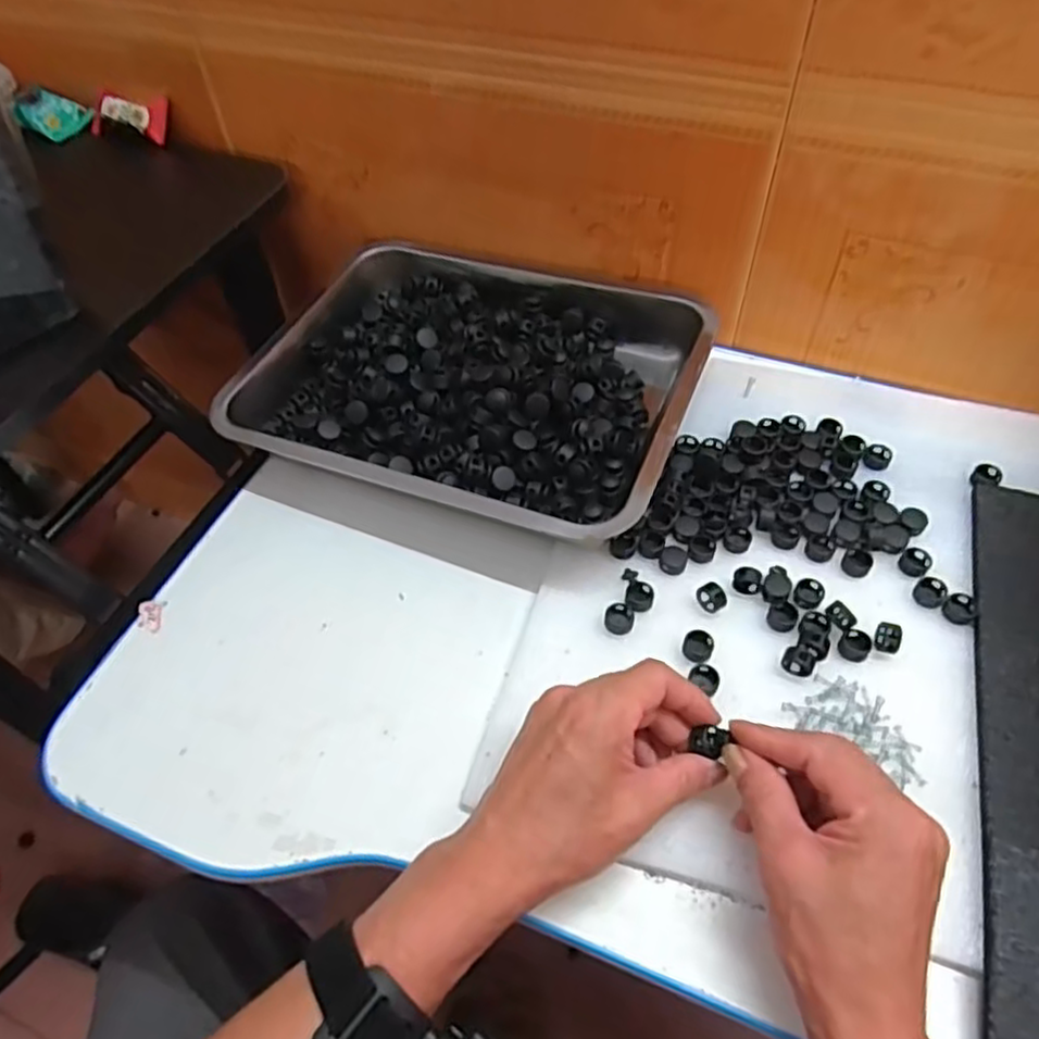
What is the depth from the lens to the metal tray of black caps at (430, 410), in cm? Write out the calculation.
Edges: (247, 362), (657, 484)
True span across the view ≈ 31.4 cm
Apparent span = √((657 − 247)² + (484 − 362)²) = 428 px
Focal length ≈ 750 px
Distance = focal length × true span / apparent span = 750 × 31.4 / 428 = 55.0 cm
